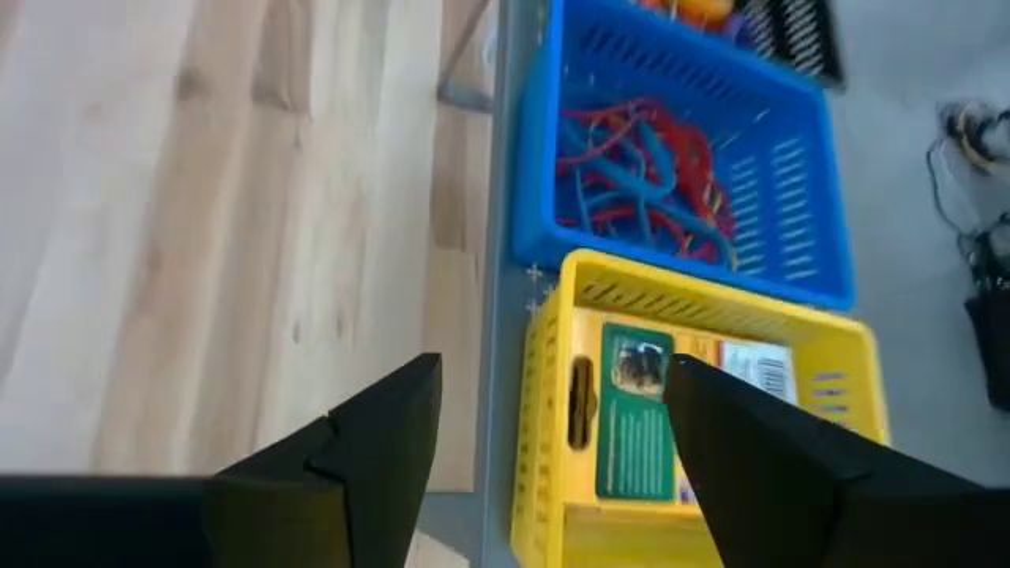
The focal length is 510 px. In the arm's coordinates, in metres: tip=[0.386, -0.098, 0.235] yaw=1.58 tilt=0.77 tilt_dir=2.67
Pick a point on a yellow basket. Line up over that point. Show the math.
Yellow basket: at (553, 530)
Going straight down, the gripper lands at: (365, 421)
Offset right in the image ≈ 0.028 m
Offset up in the image ≈ -0.039 m
Image right, in the arm's axes = (cos(yaw), sin(yaw)) = (cos(1.58), sin(1.58)) = (-0.009, 1.000)
Image up, in the arm's axes = (-sin(yaw), cos(yaw)) = (-1.000, -0.009)
Move = offset right * image right + offset up * image up = 0.028 * (-0.009, 1.000) + (-0.039) * (-1.000, -0.009) = (0.039, 0.028) m
Target = tip + move = (0.386, -0.098) + (0.039, 0.028) = (0.425, -0.070) m
Length of the move = sqrt(0.039^2 + 0.028^2) = 0.048 m
Lined up to begin with (within 0.02 m)? 0.048 >= 0.02, so no
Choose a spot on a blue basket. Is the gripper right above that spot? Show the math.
Blue basket: at (616, 49)
Going straight down, the gripper lands at: (365, 421)
Offset right in the image ≈ 0.068 m
Offset up in the image ≈ 0.157 m
Image right, in the arm's axes = (cos(yaw), sin(yaw)) = (cos(1.58), sin(1.58)) = (-0.009, 1.000)
Image up, in the arm's axes = (-sin(yaw), cos(yaw)) = (-1.000, -0.009)
Move = offset right * image right + offset up * image up = 0.068 * (-0.009, 1.000) + 0.157 * (-1.000, -0.009) = (-0.158, 0.067) m
Target = tip + move = (0.386, -0.098) + (-0.158, 0.067) = (0.228, -0.031) m
Length of the move = sqrt((-0.158)^2 + 0.067^2) = 0.172 m
Lined up (within 0.02 m)? 0.172 >= 0.02, so no
